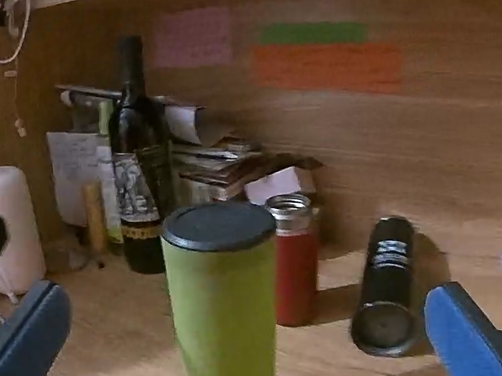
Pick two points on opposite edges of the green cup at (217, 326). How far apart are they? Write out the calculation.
Actual size ≈ 6.0 cm
Endpoints: (174, 326), (275, 326)
Apparent size = 275 - 174 = 101 px
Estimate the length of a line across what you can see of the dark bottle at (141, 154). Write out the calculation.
Actual size ≈ 6.9 cm
Endpoints: (112, 158), (168, 151)
Apparent size = √((168 - 112)² + (158 - 151)²) = 56 px
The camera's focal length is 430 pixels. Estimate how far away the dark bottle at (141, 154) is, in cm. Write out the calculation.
Depth = focal length · actual size / apparent size = 430 · 6.9 / 56 = 53.0 cm
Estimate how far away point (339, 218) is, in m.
0.60
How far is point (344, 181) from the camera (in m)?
0.58
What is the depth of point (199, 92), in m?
0.65
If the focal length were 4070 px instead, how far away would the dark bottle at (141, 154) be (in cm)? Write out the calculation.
Depth = focal length · actual size / apparent size = 4070 · 6.9 / 56 = 501.5 cm
